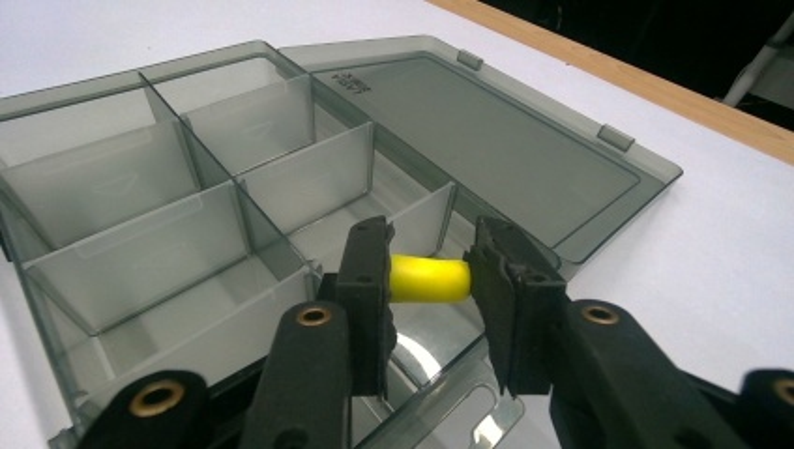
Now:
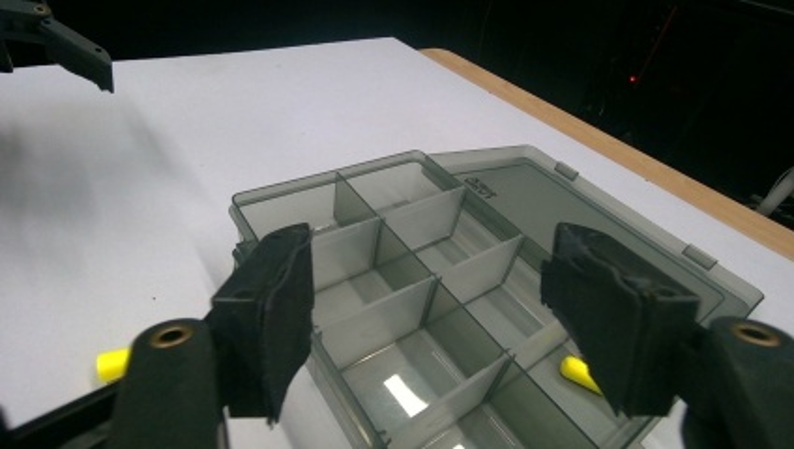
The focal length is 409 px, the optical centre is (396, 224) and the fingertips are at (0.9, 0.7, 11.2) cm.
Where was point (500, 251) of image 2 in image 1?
[344, 144]
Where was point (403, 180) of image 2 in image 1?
[244, 82]
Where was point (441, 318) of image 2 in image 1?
[277, 242]
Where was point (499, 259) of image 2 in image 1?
[348, 155]
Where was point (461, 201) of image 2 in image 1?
[310, 95]
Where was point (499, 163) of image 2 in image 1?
[385, 58]
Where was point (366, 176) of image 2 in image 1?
[186, 79]
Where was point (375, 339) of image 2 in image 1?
[181, 272]
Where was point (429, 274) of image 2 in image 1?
[228, 178]
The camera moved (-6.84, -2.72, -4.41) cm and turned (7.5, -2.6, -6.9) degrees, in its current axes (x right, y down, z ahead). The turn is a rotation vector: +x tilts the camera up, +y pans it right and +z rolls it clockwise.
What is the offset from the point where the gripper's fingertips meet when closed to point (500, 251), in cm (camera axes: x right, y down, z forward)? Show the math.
In image 1: (344, 144)
Lens distortion: small
Without the rotation = (344, 144) rotated by (-7.5, 2.6, 6.9) degrees = (370, 194)
Disparity in x = 370 − 500 = -130 px
Pixels from centre = 370 − 396 = -26 px
Depth = (focal length × move right − pixels from centre × move ahead) ÷ disparity = (409 × (-6.84) − (-26) × (-4.41)) ÷ (-130) = (-2797.56 − 114.66) ÷ (-130) = -2912.22 ÷ (-130) = 22.4 cm
Right of the camera = (x − centre x) × depth ÷ focal length = (500 − 396) × 22.4 ÷ 409 = 5.7 cm
Down from the camera = (y − centre y) × depth ÷ focal length = (251 − 224) × 22.4 ÷ 409 = 1.5 cm
From the fingertips = (right, down, depth) − fingertips = (5.7, 1.5, 22.4) − (0.9, 0.7, 11.2) = (4.8, 0.8, 11.2) cm
Is that point where the fingertips would close? no
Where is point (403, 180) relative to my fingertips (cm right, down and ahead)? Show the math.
In image 1: (244, 82)
Lens distortion: small
Without the rotation = (244, 82) rotated by (-7.5, 2.6, 6.9) degrees = (284, 126)
Disparity in x = 284 − 403 = -119 px
Pixels from centre = 284 − 396 = -112 px
Depth = (focal length × move right − pixels from centre × move ahead) ÷ disparity = (409 × (-6.84) − (-112) × (-4.41)) ÷ (-119) = (-2797.56 − 493.92) ÷ (-119) = -3291.48 ÷ (-119) = 27.7 cm
Right of the camera = (x − centre x) × depth ÷ focal length = (403 − 396) × 27.7 ÷ 409 = 0.5 cm
Down from the camera = (y − centre y) × depth ÷ focal length = (180 − 224) × 27.7 ÷ 409 = -3.0 cm
From the fingertips = (right, down, depth) − fingertips = (0.5, -3.0, 27.7) − (0.9, 0.7, 11.2) = (-0.4, -3.7, 16.5) cm
Is that point where the fingertips would close? no
